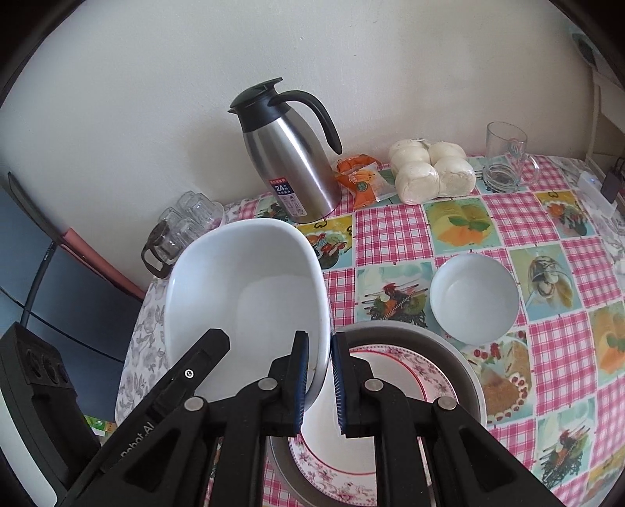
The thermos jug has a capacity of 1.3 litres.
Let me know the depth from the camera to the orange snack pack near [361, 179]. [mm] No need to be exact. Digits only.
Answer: 406
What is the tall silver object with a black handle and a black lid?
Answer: It is a thermos jug.
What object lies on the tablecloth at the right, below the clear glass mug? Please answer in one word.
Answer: Bowl
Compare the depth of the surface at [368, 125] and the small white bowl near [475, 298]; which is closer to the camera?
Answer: small white bowl near [475, 298]
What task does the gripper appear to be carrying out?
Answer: Handling a large white bowl
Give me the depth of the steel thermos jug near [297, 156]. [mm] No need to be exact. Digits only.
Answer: 358
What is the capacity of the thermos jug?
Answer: 1.3 litres
